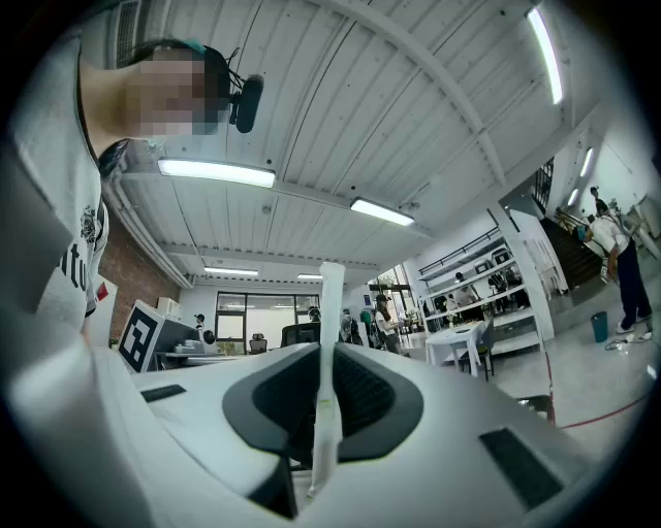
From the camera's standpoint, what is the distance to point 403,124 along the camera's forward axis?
3.810ft

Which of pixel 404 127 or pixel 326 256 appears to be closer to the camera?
pixel 404 127

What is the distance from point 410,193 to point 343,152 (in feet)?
4.013

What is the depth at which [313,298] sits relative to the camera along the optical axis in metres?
5.127

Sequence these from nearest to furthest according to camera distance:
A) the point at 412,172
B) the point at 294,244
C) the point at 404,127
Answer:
the point at 404,127 < the point at 412,172 < the point at 294,244

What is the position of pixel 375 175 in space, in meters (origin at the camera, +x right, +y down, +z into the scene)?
(0.548, -1.061, 1.734)

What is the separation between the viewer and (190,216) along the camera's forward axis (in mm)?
1767

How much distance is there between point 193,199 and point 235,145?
100.0 cm

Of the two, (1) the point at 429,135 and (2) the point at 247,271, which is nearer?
(1) the point at 429,135

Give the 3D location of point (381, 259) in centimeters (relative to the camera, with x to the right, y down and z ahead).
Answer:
(133.8, -6.8, 398.9)

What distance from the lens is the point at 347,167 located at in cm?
159.6

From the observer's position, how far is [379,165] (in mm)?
1600

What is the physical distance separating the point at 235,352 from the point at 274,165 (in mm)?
4510

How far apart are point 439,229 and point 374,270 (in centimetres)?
196.9

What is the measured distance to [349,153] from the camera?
1437mm

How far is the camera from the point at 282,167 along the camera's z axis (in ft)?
4.881

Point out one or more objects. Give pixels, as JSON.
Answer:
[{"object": "papery white straw", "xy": [331, 340]}]

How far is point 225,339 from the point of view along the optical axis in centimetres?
351.6
